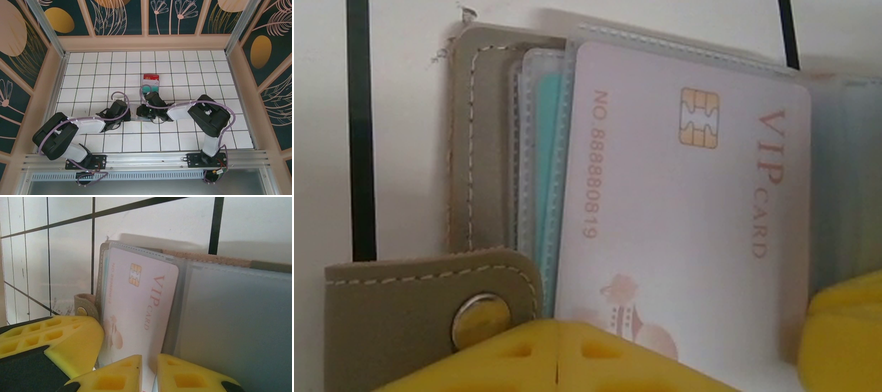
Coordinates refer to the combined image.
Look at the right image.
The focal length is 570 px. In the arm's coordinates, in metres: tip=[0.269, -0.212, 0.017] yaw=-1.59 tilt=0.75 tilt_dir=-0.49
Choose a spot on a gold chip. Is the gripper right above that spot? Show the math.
Gold chip: at (700, 119)
Where the gripper would land: (536, 340)
Error right in the picture: about 0.028 m
Error up in the picture: about 0.041 m
Picture right, in the arm's axes = (cos(yaw), sin(yaw)) = (cos(-1.59), sin(-1.59)) = (-0.019, -1.000)
Picture up, in the arm's axes = (-sin(yaw), cos(yaw)) = (1.000, -0.019)
Move = error right * picture right + error up * picture up = 0.028 * (-0.019, -1.000) + 0.041 * (1.000, -0.019) = (0.040, -0.029) m
Target = tip + move = (0.269, -0.212) + (0.040, -0.029) = (0.309, -0.241) m
Distance to move = sqrt(0.040^2 + (-0.029)^2) = 0.049 m
Lined up (within 0.02 m)? 0.049 >= 0.02, so no
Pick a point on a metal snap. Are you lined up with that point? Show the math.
Metal snap: at (480, 321)
Where the gripper would land: (536, 340)
Error right in the picture: about -0.014 m
Error up in the picture: about 0.006 m
Picture right, in the arm's axes = (cos(yaw), sin(yaw)) = (cos(-1.59), sin(-1.59)) = (-0.019, -1.000)
Picture up, in the arm's axes = (-sin(yaw), cos(yaw)) = (1.000, -0.019)
Move = error right * picture right + error up * picture up = -0.014 * (-0.019, -1.000) + 0.006 * (1.000, -0.019) = (0.006, 0.014) m
Target = tip + move = (0.269, -0.212) + (0.006, 0.014) = (0.275, -0.198) m
Distance to move = sqrt(0.006^2 + 0.014^2) = 0.015 m
Lined up (within 0.02 m)? 0.015 < 0.02, so yes
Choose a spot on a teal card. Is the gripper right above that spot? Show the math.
Teal card: at (550, 154)
Where the gripper would land: (536, 340)
Error right in the picture: about -0.001 m
Error up in the picture: about 0.033 m
Picture right, in the arm's axes = (cos(yaw), sin(yaw)) = (cos(-1.59), sin(-1.59)) = (-0.019, -1.000)
Picture up, in the arm's axes = (-sin(yaw), cos(yaw)) = (1.000, -0.019)
Move = error right * picture right + error up * picture up = -0.001 * (-0.019, -1.000) + 0.033 * (1.000, -0.019) = (0.033, 0.000) m
Target = tip + move = (0.269, -0.212) + (0.033, 0.000) = (0.302, -0.212) m
Distance to move = sqrt(0.033^2 + 0.000^2) = 0.033 m
Lined up (within 0.02 m)? 0.033 >= 0.02, so no
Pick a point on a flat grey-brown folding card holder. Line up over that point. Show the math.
Flat grey-brown folding card holder: at (474, 141)
Where the gripper would land: (536, 340)
Error right in the picture: about -0.013 m
Error up in the picture: about 0.036 m
Picture right, in the arm's axes = (cos(yaw), sin(yaw)) = (cos(-1.59), sin(-1.59)) = (-0.019, -1.000)
Picture up, in the arm's axes = (-sin(yaw), cos(yaw)) = (1.000, -0.019)
Move = error right * picture right + error up * picture up = -0.013 * (-0.019, -1.000) + 0.036 * (1.000, -0.019) = (0.036, 0.012) m
Target = tip + move = (0.269, -0.212) + (0.036, 0.012) = (0.305, -0.200) m
Distance to move = sqrt(0.036^2 + 0.012^2) = 0.038 m
Lined up already (within 0.02 m)? 0.038 >= 0.02, so no
